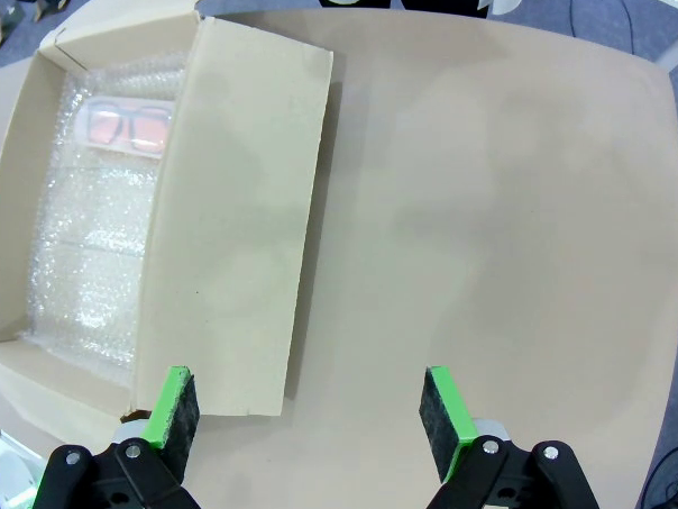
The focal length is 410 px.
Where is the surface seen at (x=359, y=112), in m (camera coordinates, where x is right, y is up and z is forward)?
(0.020, 0.135, 0.373)

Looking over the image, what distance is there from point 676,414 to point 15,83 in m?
1.932

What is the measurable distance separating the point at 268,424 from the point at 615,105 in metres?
0.473

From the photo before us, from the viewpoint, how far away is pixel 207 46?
306mm

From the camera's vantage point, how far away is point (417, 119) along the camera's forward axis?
364 mm

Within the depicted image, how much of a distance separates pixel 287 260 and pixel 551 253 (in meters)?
0.232

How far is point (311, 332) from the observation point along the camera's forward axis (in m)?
0.359

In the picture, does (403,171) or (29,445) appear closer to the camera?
(403,171)

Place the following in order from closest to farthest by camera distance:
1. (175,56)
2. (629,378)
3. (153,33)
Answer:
(629,378), (153,33), (175,56)

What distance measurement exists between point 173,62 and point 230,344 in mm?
305

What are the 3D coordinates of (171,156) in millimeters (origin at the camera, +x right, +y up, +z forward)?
(-132, 77, 296)

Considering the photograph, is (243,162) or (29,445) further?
(29,445)

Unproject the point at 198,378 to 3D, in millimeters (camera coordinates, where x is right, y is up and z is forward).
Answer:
(-113, -98, 302)

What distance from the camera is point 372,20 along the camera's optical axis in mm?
384

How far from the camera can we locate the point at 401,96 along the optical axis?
369 mm

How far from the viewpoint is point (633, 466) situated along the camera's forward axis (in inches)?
11.29

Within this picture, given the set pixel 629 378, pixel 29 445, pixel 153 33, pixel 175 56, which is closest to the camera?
pixel 629 378

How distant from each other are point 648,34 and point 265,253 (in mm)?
1842

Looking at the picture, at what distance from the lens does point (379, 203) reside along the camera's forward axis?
360mm

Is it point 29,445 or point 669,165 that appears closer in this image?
point 669,165

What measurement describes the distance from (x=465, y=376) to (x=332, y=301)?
13.4 cm

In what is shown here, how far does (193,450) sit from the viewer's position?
0.368 m

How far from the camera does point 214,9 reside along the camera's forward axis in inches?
58.58
